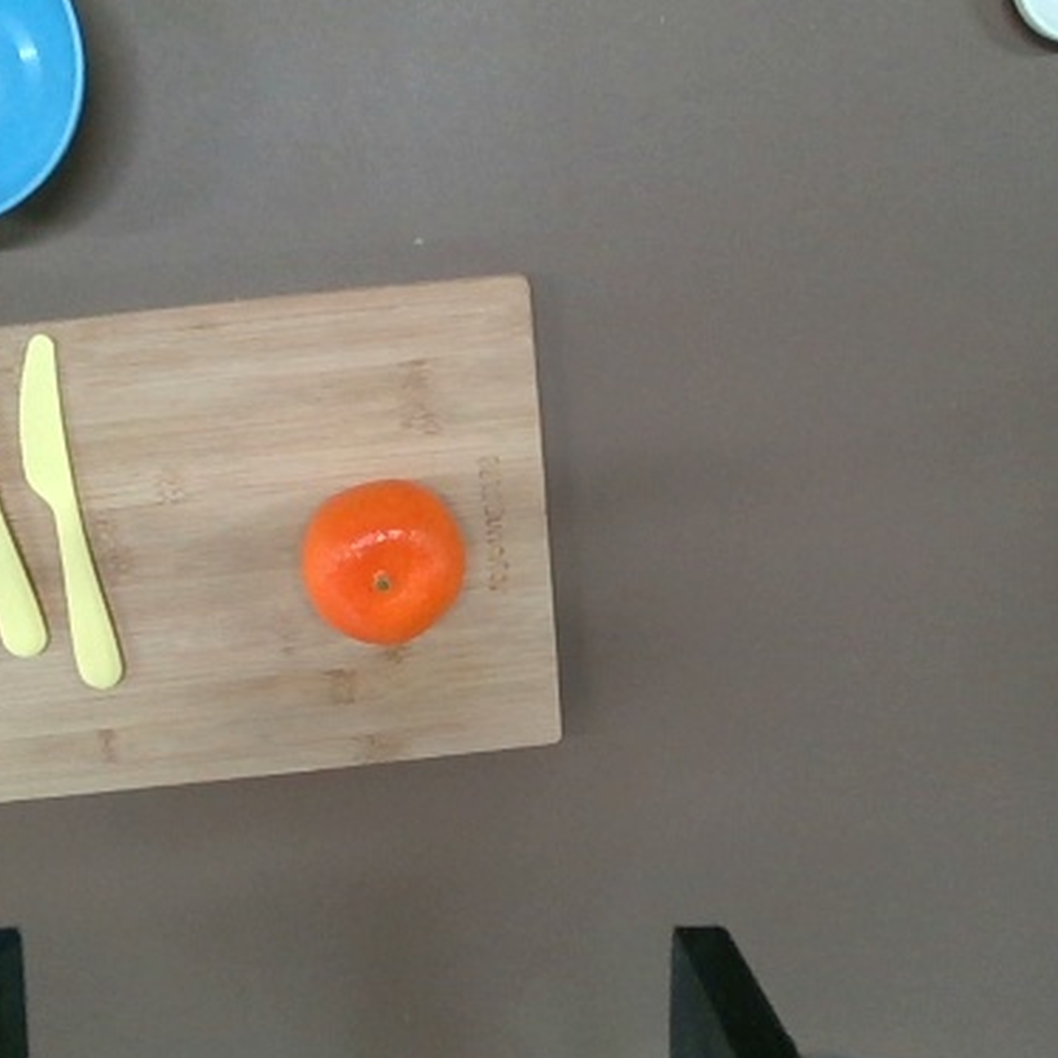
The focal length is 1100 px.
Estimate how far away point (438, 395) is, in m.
0.523
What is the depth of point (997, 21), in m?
0.503
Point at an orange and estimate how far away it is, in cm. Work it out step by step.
Location: (384, 560)
Edges: (382, 480), (382, 642)
Size in the image = 642 - 480 = 162 px
Actual size ~ 7.3 cm
Depth = focal length * actual size / size in the image = 1100 * 7.3 / 162 = 49.6 cm
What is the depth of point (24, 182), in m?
0.463
